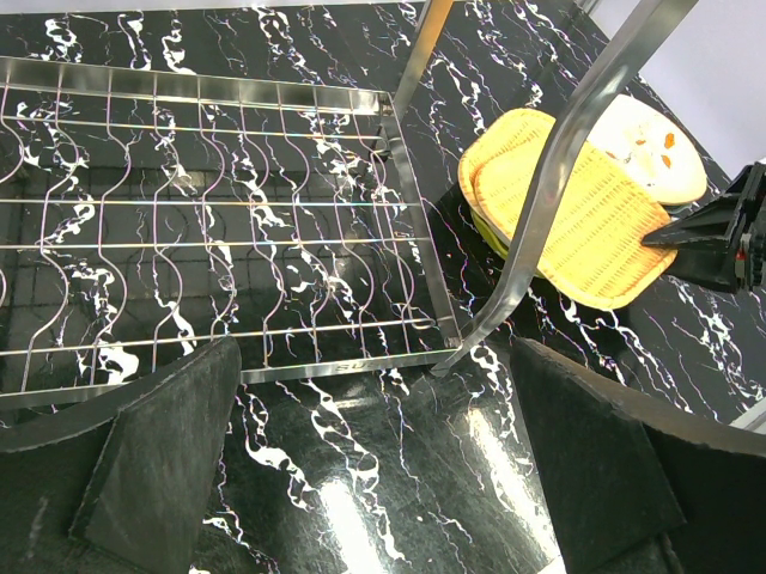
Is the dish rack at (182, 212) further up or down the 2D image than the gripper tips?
Up
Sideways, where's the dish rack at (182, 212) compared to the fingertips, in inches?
Left by 7.5 inches
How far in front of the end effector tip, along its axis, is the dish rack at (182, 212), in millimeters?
257 millimeters
